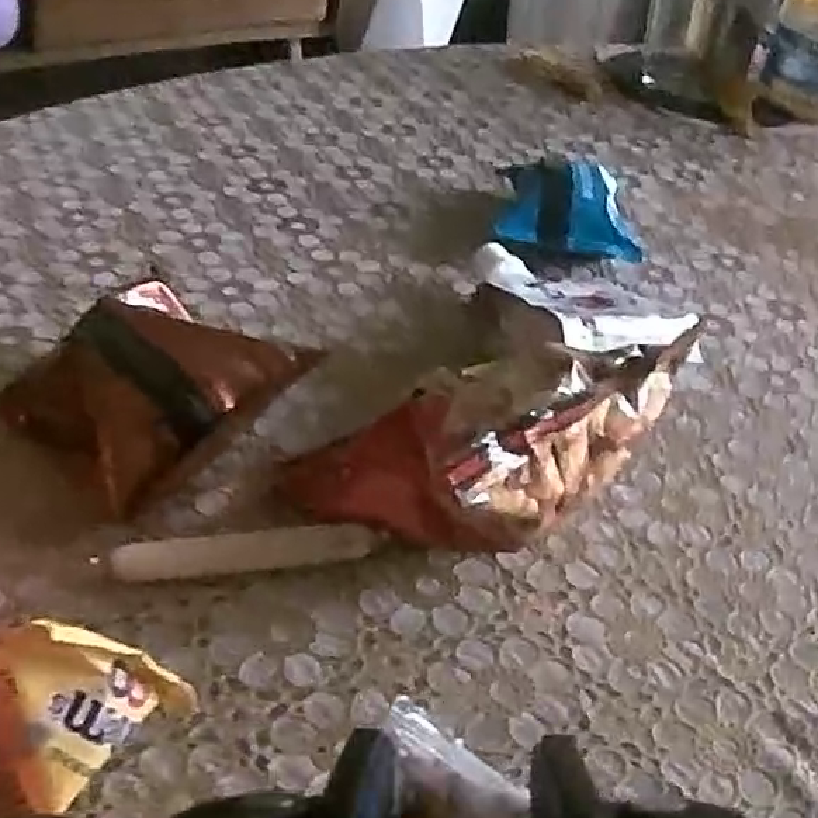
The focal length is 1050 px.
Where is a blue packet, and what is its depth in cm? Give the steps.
Pixel: (561, 210)
Edge pixels: (497, 211), (620, 209)
Apparent size = √((620 − 497)² + (211 − 209)²) = 123 px
Real size ≈ 5.8 cm
Distance = focal length × real size ÷ apparent size = 1050 × 5.8 ÷ 123 = 49.5 cm
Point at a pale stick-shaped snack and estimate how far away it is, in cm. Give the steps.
Pixel: (238, 557)
Edge pixels: (109, 566), (384, 538)
Apparent size = √((384 − 109)² + (566 − 538)²) = 276 px
Real size ≈ 8.6 cm
Distance = focal length × real size ÷ apparent size = 1050 × 8.6 ÷ 276 = 32.7 cm
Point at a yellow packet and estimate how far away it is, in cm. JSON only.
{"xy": [83, 709], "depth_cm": 24.6}
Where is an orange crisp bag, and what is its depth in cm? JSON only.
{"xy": [491, 456], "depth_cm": 28.0}
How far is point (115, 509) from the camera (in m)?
0.314
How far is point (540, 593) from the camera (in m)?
0.333
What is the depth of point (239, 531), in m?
0.336
